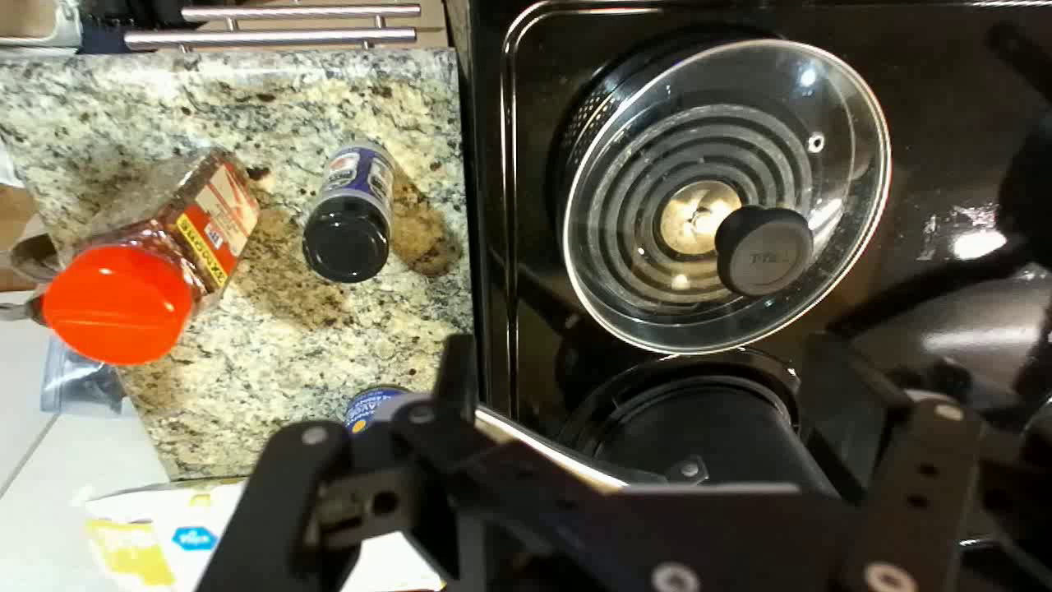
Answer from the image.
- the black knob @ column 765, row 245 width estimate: 50 millimeters.
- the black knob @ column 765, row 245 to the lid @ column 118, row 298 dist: 314 millimeters.
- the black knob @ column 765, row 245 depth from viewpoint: 316 millimeters.
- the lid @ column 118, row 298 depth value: 275 millimeters.
